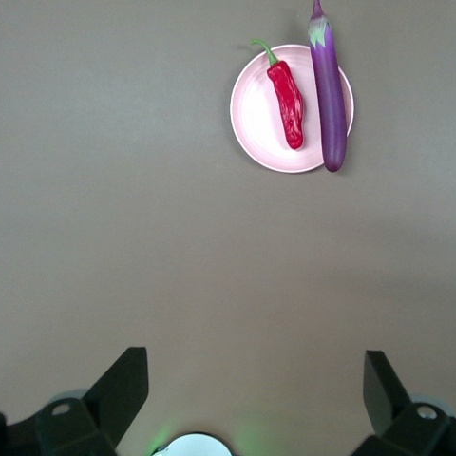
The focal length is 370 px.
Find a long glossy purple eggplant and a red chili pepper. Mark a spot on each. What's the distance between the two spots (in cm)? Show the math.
Long glossy purple eggplant: pixel (332, 113), depth ≈ 55.5 cm
Red chili pepper: pixel (279, 71), depth ≈ 56.2 cm
Gap in the image plane ≈ 10.3 cm
Depth gap = 56.2 - 55.5 = 0.7 cm
Distance = √(gap in the image plane² + depth gap²) = √(10.3² + 0.7²) = 10.3 cm
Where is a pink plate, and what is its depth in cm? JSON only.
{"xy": [254, 104], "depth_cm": 60.6}
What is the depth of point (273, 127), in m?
0.61
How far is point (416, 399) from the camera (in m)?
0.72
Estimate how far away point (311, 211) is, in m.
0.65
